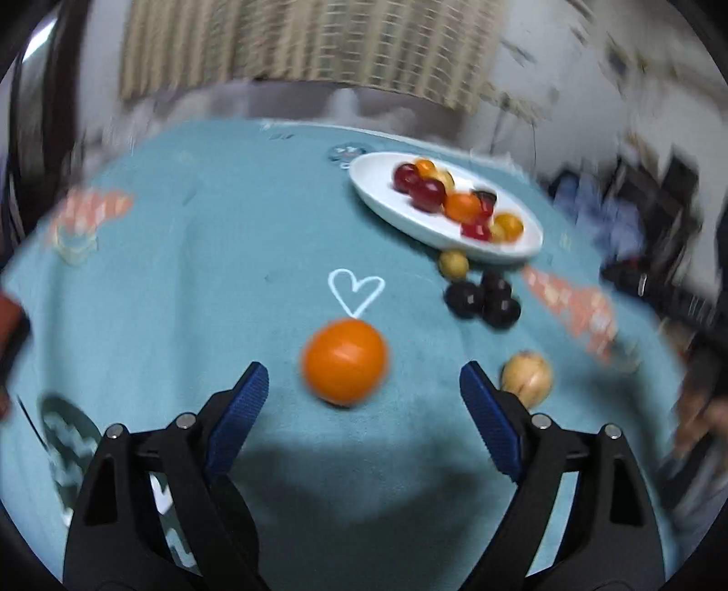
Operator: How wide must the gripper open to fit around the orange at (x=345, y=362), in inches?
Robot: 1.7 inches wide.
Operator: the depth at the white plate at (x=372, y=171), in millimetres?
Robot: I'd say 348 millimetres.
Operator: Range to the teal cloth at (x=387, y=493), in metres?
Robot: The camera is 0.107 metres from the teal cloth at (x=387, y=493).
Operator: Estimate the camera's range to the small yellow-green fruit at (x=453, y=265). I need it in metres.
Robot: Close to 0.231 metres.
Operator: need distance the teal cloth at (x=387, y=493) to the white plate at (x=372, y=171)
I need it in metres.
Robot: Looks like 0.349 metres.
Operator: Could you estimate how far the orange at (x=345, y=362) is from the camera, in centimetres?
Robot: Roughly 12.2 centimetres from the viewpoint.
